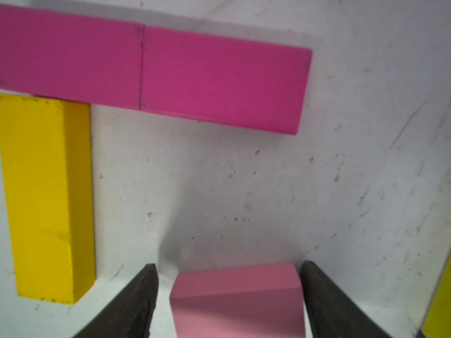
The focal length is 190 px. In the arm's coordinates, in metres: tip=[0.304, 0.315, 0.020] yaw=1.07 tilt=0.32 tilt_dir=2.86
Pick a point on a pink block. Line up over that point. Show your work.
Pink block: at (245, 303)
Spot straight below the gripper: (229, 273)
Error right in the picture ≈ 0.009 m
Error up in the picture ≈ -0.005 m
Picture right, in the arm's axes = (cos(yaw), sin(yaw)) = (cos(1.07), sin(1.07)) = (0.480, 0.877)
Picture up, in the arm's axes = (-sin(yaw), cos(yaw)) = (-0.877, 0.480)
Move = error right × picture right + error up × picture up = 0.009 × (0.480, 0.877) + (-0.005) × (-0.877, 0.480) = (0.009, 0.005) m
Goal = tip + move = (0.304, 0.315) + (0.009, 0.005) = (0.313, 0.320) m
Length of the move = √(0.009² + 0.005²) = 0.010 m
Lined up before moving (within 0.02 m)? 0.010 < 0.02, so yes
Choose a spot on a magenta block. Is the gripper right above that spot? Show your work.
Magenta block: at (213, 79)
Spot straight below the gripper: (229, 273)
Error right in the picture ≈ -0.005 m
Error up in the picture ≈ 0.083 m
Picture right, in the arm's axes = (cos(yaw), sin(yaw)) = (cos(1.07), sin(1.07)) = (0.480, 0.877)
Picture up, in the arm's axes = (-sin(yaw), cos(yaw)) = (-0.877, 0.480)
Move = error right × picture right + error up × picture up = -0.005 × (0.480, 0.877) + 0.083 × (-0.877, 0.480) = (-0.075, 0.035) m
Goal = tip + move = (0.304, 0.315) + (-0.075, 0.035) = (0.229, 0.350) m
Length of the move = √((-0.075)² + 0.035²) = 0.083 m
Lined up (within 0.02 m)? 0.083 ≥ 0.02, so no
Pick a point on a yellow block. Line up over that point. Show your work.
Yellow block: at (44, 127)
Spot straight below the gripper: (229, 273)
Error right in the picture ≈ -0.077 m
Error up in the picture ≈ 0.066 m
Picture right, in the arm's axes = (cos(yaw), sin(yaw)) = (cos(1.07), sin(1.07)) = (0.480, 0.877)
Picture up, in the arm's axes = (-sin(yaw), cos(yaw)) = (-0.877, 0.480)
Move = error right × picture right + error up × picture up = -0.077 × (0.480, 0.877) + 0.066 × (-0.877, 0.480) = (-0.095, -0.036) m
Goal = tip + move = (0.304, 0.315) + (-0.095, -0.036) = (0.209, 0.279) m
Length of the move = √((-0.095)² + (-0.036)²) = 0.102 m
Lined up before moving (within 0.02 m)? 0.102 ≥ 0.02, so no
